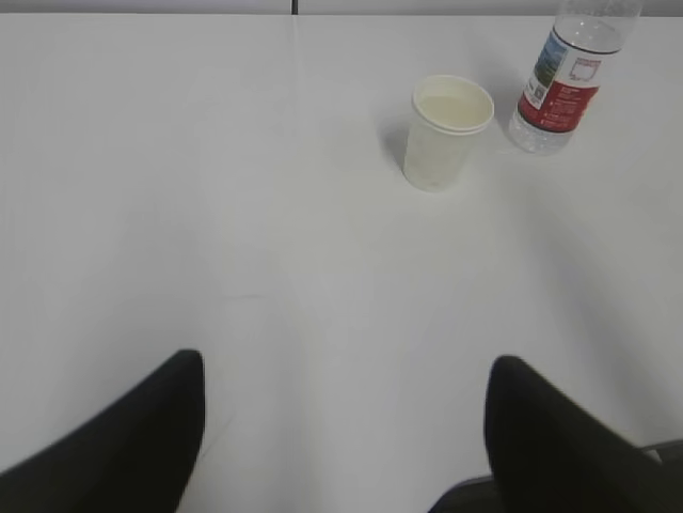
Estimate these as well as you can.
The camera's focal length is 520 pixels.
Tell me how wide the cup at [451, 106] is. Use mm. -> 60 millimeters.
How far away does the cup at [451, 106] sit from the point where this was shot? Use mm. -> 469 millimeters.
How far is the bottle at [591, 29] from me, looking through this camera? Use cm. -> 46.4 centimeters.
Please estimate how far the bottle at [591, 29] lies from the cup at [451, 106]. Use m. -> 0.137 meters.
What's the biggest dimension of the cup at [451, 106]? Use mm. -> 104 millimeters.
